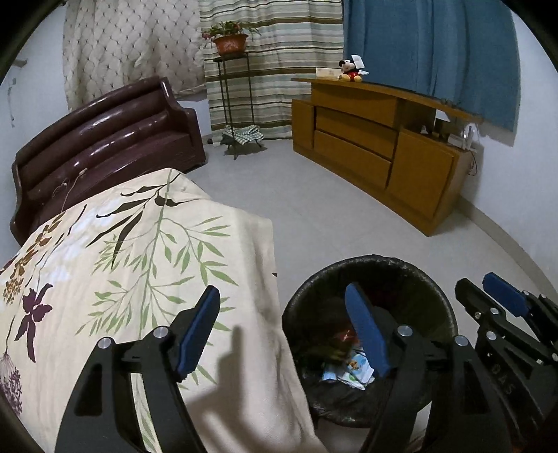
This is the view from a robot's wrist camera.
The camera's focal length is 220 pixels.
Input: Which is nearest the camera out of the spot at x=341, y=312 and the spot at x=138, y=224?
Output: spot at x=138, y=224
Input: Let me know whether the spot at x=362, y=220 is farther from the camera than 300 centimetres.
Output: no
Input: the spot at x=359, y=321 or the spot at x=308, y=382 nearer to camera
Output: spot at x=359, y=321
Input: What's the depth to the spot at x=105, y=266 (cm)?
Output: 18.3
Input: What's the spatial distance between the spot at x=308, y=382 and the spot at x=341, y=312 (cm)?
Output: 15.4
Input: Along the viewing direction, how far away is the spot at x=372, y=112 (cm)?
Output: 94.0
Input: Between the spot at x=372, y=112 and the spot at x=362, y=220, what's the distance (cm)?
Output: 61.0
